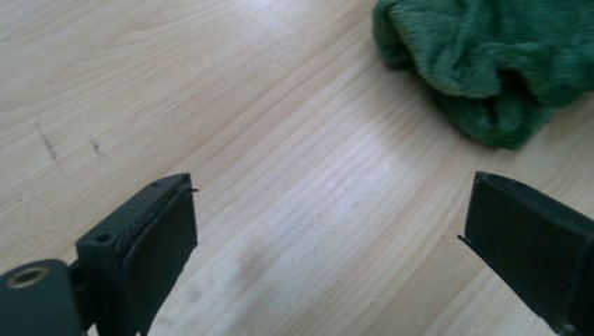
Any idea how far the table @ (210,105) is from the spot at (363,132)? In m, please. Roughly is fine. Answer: About 0.09 metres
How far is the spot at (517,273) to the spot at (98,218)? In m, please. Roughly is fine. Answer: About 0.17 metres
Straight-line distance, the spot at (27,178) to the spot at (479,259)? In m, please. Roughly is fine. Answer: About 0.24 metres
